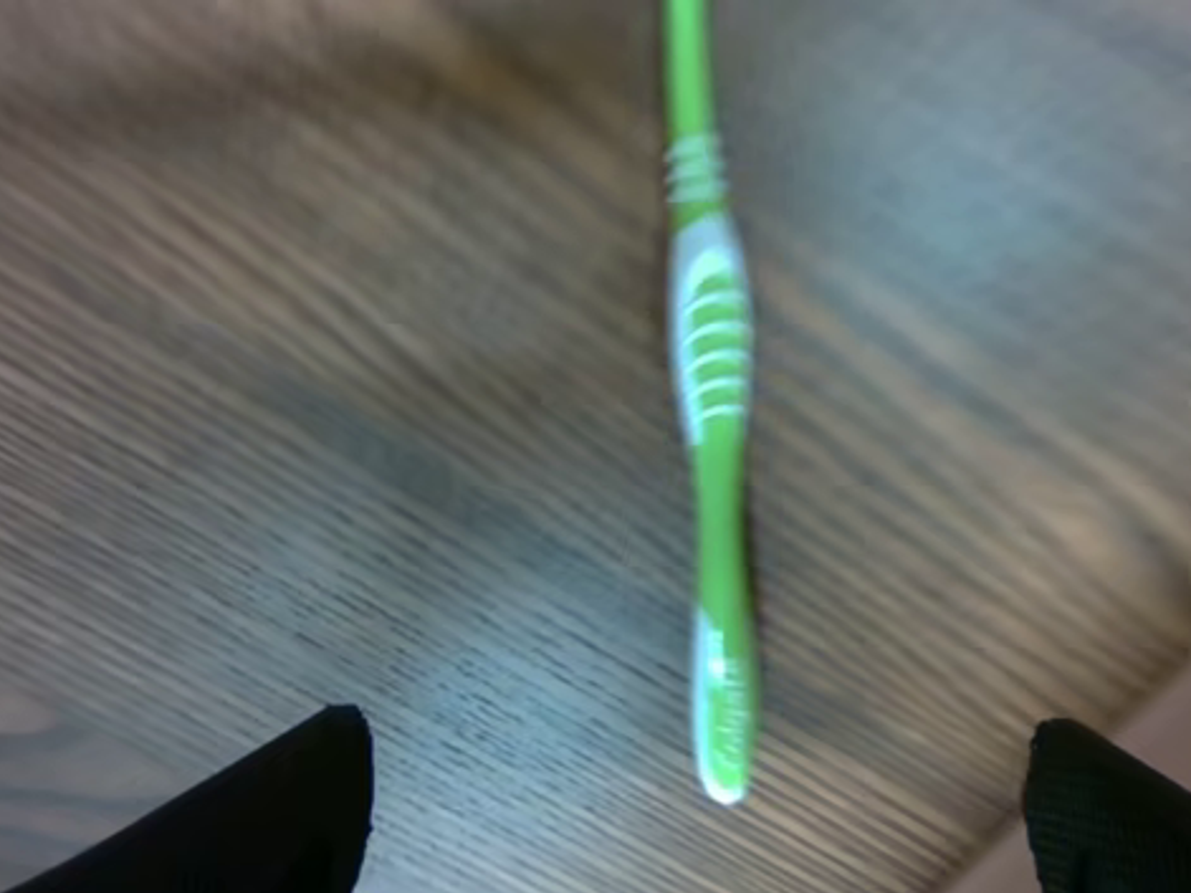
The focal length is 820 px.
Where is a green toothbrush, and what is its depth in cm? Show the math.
Location: (711, 312)
Opposite edges: (680, 402), (748, 401)
Size in pixels = sqrt((748 - 680)^2 + (402 - 401)^2) = 68 px
Physical size: about 1.2 cm
Distance = focal length * physical size / size in pixels = 820 * 1.2 / 68 = 14.5 cm
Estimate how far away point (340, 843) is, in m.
0.087
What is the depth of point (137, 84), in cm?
13.7
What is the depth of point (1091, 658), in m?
0.172
